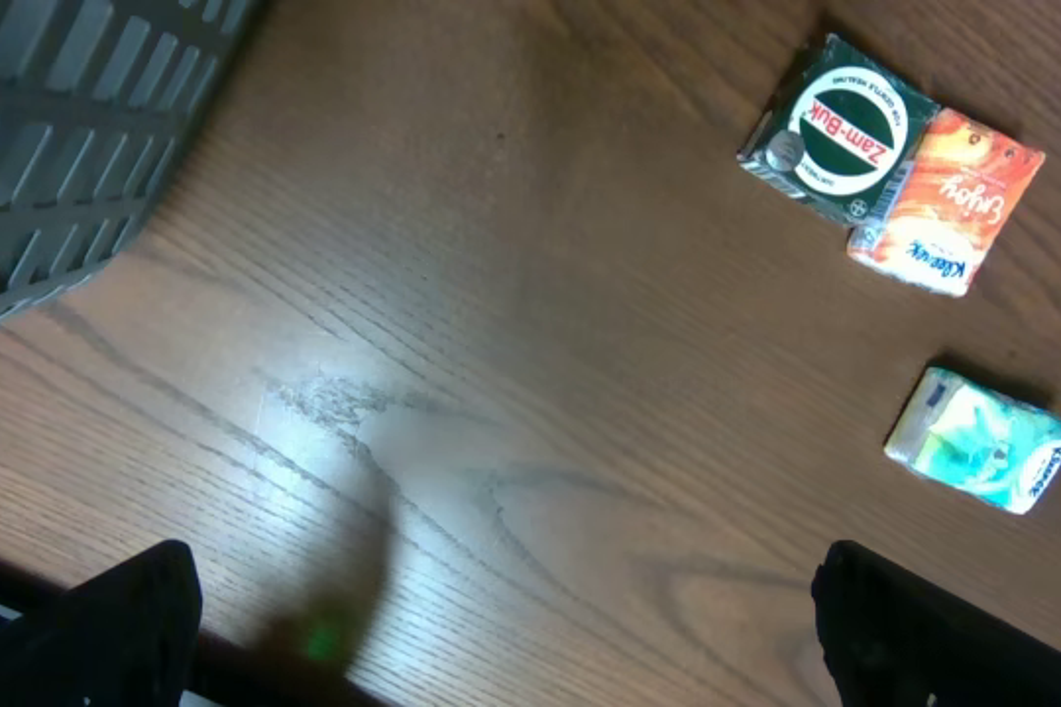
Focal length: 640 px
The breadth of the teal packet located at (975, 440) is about 2.1 inches.
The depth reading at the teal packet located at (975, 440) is 12.5 inches.
